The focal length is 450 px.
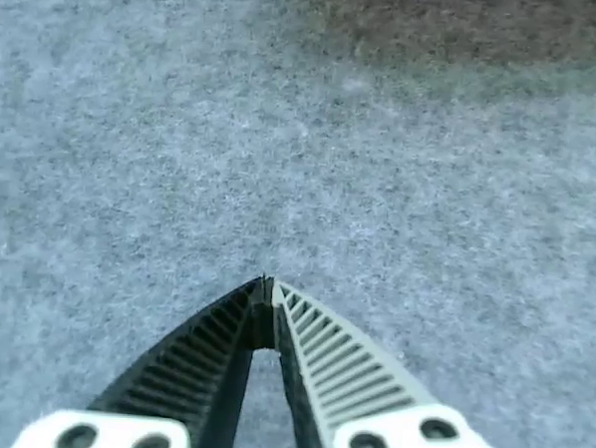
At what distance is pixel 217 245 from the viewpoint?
0.142 meters

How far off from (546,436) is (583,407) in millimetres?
14

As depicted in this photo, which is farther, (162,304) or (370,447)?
(162,304)

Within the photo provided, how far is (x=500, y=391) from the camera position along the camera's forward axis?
13.3 cm

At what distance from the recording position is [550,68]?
0.147 m

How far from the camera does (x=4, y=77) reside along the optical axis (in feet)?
0.499

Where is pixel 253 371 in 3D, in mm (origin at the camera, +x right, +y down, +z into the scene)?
(-13, 44, 135)

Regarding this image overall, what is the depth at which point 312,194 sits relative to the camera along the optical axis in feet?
0.469

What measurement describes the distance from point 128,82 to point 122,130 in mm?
17

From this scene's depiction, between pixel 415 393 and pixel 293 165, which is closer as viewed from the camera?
pixel 415 393

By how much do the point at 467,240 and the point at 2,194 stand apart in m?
0.150

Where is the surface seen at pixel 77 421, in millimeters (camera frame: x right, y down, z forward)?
(-36, 32, 73)

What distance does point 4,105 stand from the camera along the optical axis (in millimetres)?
150

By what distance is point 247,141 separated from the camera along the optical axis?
146 millimetres

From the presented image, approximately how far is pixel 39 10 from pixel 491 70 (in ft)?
0.512

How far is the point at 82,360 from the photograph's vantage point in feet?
0.448

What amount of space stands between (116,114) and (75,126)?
0.55 inches

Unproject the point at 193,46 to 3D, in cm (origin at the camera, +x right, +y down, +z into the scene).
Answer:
(-3.5, -6.0, 15.1)

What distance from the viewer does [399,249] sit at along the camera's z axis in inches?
5.50

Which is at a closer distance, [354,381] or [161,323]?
[354,381]

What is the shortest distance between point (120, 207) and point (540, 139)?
135 millimetres
